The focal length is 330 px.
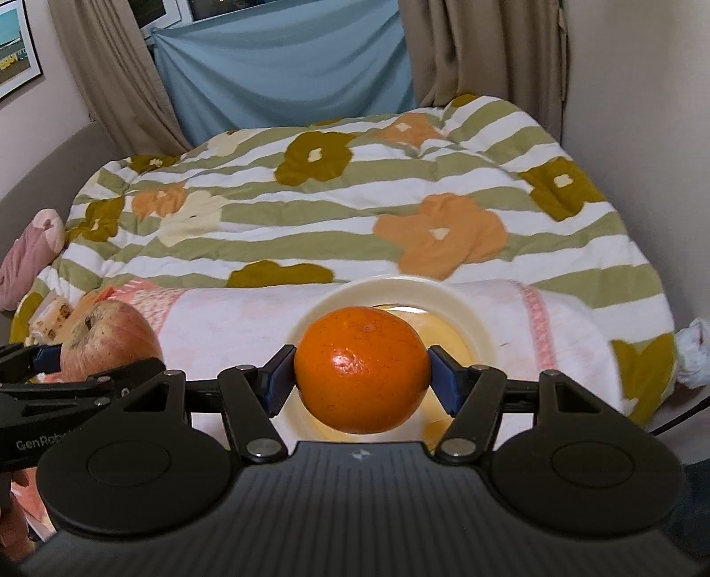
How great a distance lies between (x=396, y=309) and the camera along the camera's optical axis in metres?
0.34

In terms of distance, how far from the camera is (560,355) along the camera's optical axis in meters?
0.27

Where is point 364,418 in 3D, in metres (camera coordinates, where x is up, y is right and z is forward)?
(-0.052, 0.002, 0.111)

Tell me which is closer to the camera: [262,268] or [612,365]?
[612,365]

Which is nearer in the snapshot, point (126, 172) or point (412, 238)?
point (412, 238)

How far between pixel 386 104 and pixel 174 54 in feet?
3.45

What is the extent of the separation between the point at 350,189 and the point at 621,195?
33.95 inches

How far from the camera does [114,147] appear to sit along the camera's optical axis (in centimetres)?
126.7

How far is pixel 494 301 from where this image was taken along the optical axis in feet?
1.08

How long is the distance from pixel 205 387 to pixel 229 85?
1.59 m

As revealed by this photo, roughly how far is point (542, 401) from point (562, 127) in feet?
4.76

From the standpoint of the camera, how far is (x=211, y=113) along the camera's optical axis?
1.37 meters

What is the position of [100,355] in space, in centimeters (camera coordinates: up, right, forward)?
(-4.3, -13.5, 13.0)

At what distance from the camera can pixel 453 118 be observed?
1010 millimetres

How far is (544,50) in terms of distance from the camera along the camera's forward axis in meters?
0.89

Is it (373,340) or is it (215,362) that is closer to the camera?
(373,340)

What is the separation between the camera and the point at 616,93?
0.67 meters
